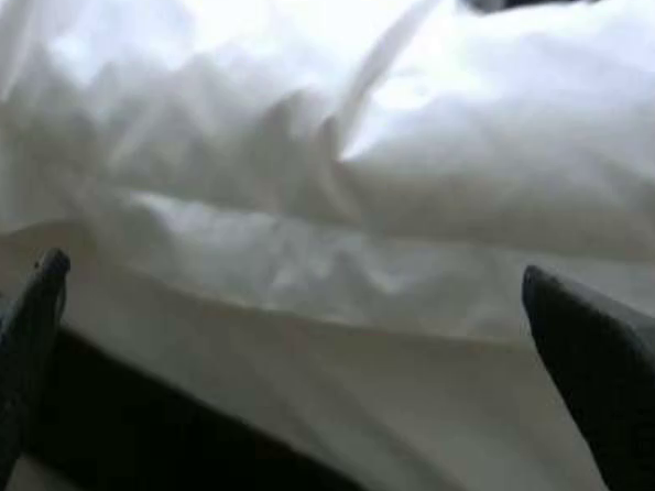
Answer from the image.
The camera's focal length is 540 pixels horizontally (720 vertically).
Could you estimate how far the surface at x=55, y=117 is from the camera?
29.1 centimeters

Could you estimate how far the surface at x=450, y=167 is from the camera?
25.3 centimeters

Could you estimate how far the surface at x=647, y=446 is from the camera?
9.2 centimeters

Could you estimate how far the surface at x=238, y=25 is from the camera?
28.8 centimeters

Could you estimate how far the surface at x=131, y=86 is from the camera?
28.4 centimeters

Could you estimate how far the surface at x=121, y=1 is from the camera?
30.3 centimeters

